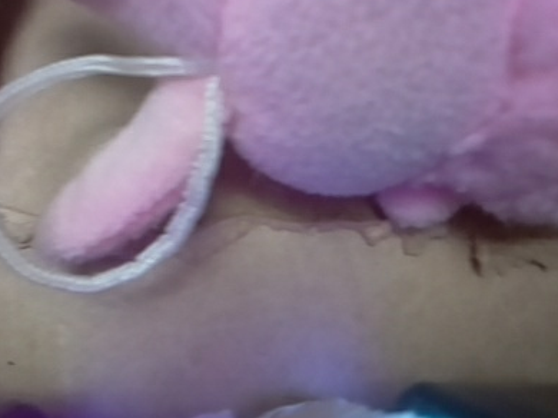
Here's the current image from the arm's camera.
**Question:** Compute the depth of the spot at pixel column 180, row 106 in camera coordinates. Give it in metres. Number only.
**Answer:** 0.051

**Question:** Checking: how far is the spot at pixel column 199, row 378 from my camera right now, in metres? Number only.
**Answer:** 0.069

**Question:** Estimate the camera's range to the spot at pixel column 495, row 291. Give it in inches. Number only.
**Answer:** 3.0

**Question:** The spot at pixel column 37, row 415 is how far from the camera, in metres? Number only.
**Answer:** 0.063

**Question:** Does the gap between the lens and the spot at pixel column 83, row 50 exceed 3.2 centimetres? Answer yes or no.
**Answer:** Yes

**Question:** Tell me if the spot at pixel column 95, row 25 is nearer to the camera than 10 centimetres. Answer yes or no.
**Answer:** Yes

